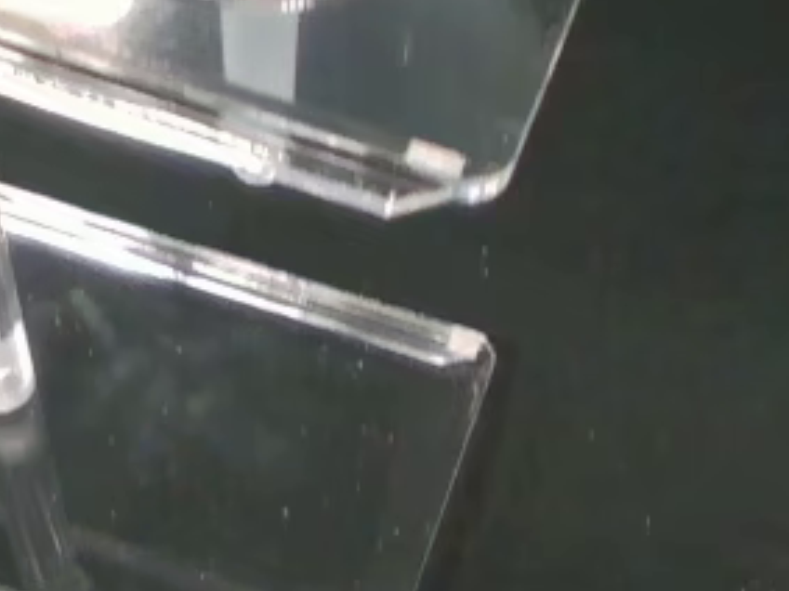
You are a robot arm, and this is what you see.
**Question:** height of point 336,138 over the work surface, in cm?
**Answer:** Measured up from the work surface, point 336,138 is at 17.3 cm.

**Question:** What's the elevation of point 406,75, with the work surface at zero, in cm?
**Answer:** Measured up from the work surface, point 406,75 is at 17.6 cm.

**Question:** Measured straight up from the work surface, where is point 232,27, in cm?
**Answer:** Relative to the work surface, the height of point 232,27 is 17.5 cm.

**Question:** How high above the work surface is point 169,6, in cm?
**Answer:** Relative to the work surface, the height of point 169,6 is 17.5 cm.

